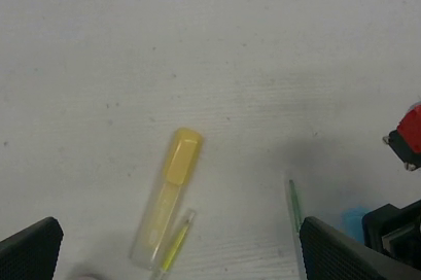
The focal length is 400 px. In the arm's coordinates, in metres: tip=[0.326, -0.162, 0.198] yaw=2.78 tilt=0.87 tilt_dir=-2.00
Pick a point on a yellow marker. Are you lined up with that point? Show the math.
Yellow marker: at (167, 195)
Spot straight below the gripper: (166, 214)
Offset right in the picture ≈ 0.001 m
Offset up in the picture ≈ 0.015 m
Picture right, in the arm's axes = (cos(yaw), sin(yaw)) = (cos(2.78), sin(2.78)) = (-0.935, 0.354)
Picture up, in the arm's axes = (-sin(yaw), cos(yaw)) = (-0.354, -0.935)
Move = offset right * picture right + offset up * picture up = 0.001 * (-0.935, 0.354) + 0.015 * (-0.354, -0.935) = (-0.006, -0.014) m
New position = tip + move = (0.326, -0.162) + (-0.006, -0.014) = (0.320, -0.176) m
Distance to move = sqrt((-0.006)^2 + (-0.014)^2) = 0.015 m
Lined up (within 0.02 m)? 0.015 < 0.02, so yes
